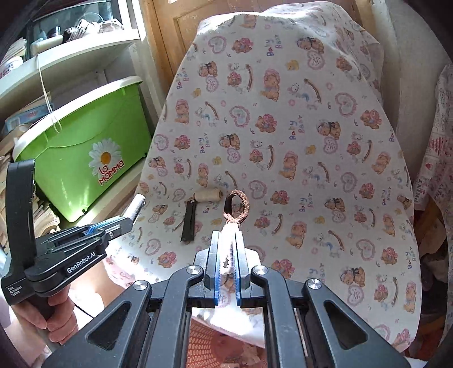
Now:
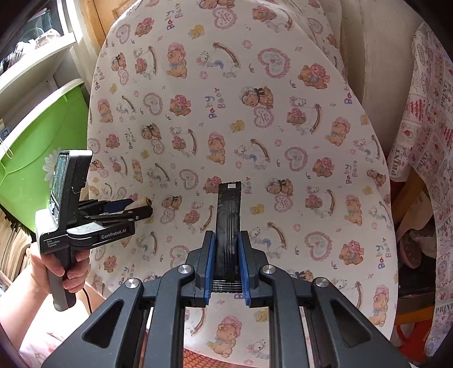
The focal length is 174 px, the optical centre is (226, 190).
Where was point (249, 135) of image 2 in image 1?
[318, 158]
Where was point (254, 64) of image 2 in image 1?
[332, 103]
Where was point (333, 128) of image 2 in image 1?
[378, 159]
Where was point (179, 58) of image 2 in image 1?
[274, 83]
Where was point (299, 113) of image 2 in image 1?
[356, 146]
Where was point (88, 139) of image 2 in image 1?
[156, 135]
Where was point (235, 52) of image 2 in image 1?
[320, 90]
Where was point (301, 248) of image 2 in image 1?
[354, 250]
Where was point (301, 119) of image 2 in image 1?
[357, 151]
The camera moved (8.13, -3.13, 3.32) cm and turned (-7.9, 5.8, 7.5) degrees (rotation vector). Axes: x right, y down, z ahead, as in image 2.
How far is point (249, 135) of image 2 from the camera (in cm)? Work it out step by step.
In image 1: (318, 158)
Lens distortion: too large to triangulate
Depth by eye ~ 21.8 cm
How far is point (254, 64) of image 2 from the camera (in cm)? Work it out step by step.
In image 1: (332, 103)
Lens distortion: too large to triangulate
Depth by eye ~ 15.1 cm
